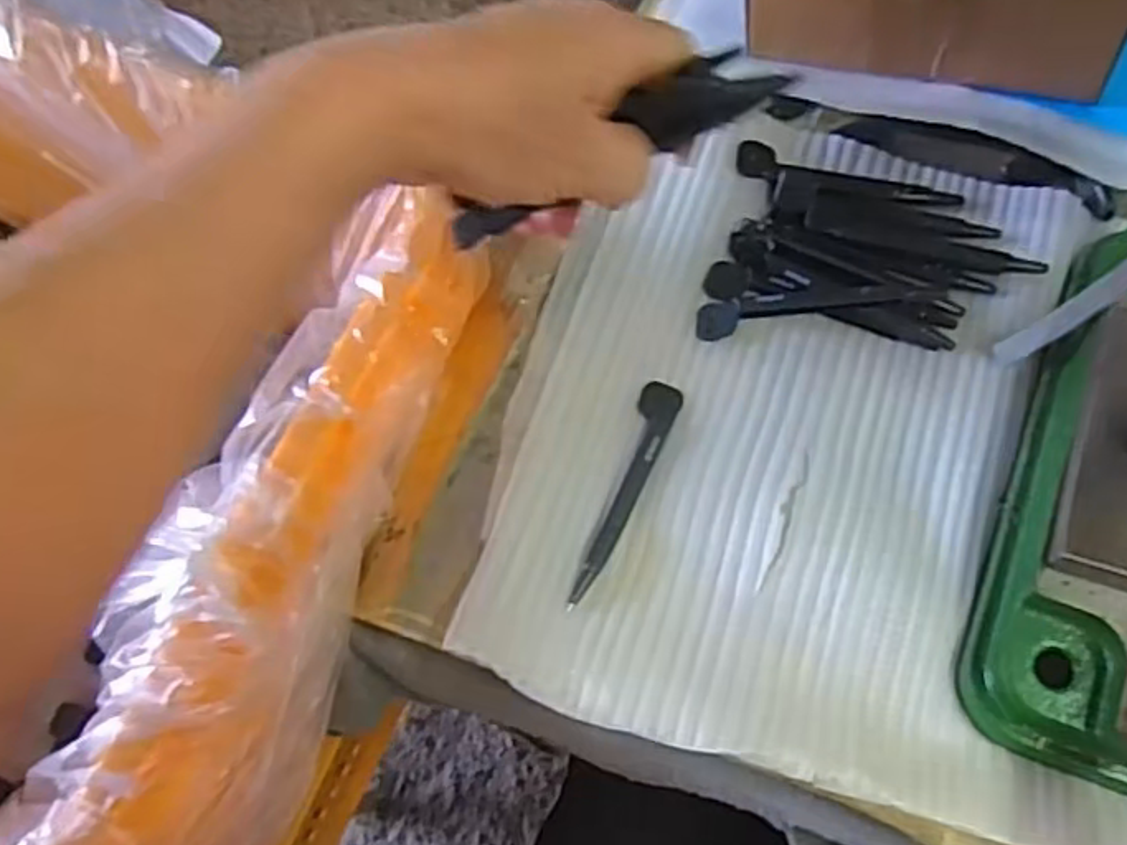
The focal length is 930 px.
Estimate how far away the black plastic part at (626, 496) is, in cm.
35.7
